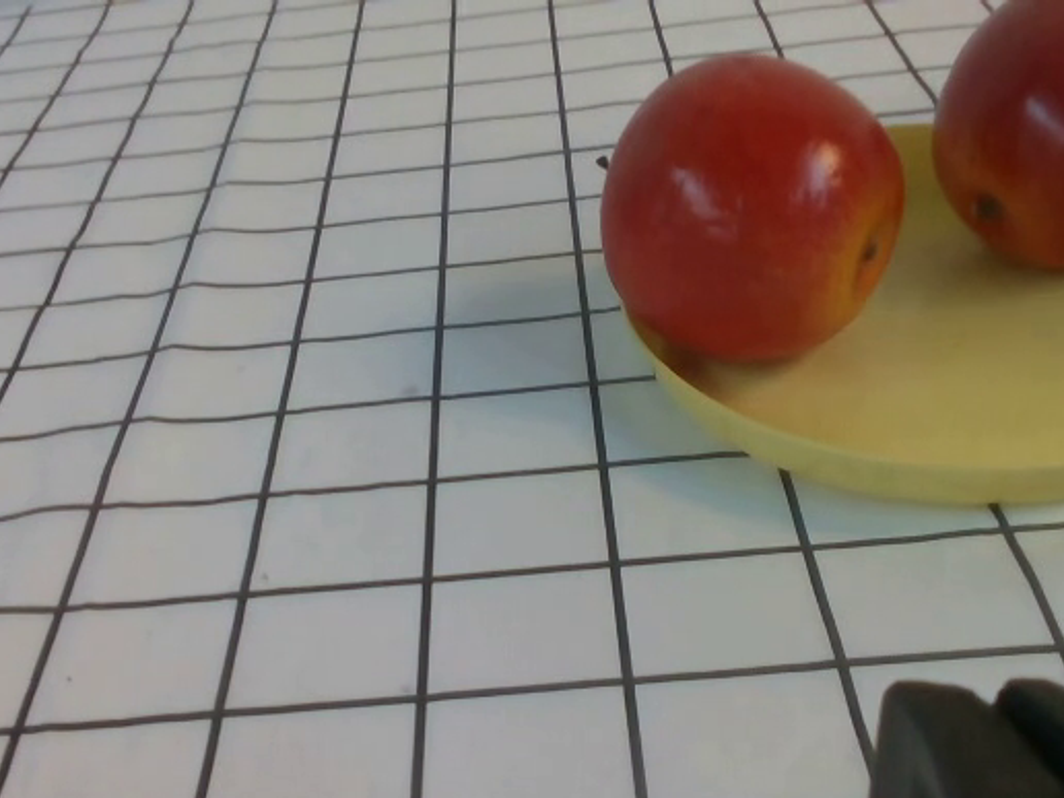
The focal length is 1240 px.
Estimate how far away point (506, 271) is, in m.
0.432
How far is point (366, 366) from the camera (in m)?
0.400
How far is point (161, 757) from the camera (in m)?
0.291
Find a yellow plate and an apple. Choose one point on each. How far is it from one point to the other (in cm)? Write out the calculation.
Yellow plate: at (986, 380), depth ~ 35.0 cm
Apple: at (753, 201), depth ~ 31.9 cm
Difference in the image plane ~ 8.3 cm
Depth difference = 35.0 - 31.9 = 3.1 cm
Total distance = sqrt(difference in the image plane**2 + depth difference**2) = sqrt(8.3**2 + 3.1**2) = 8.9 cm
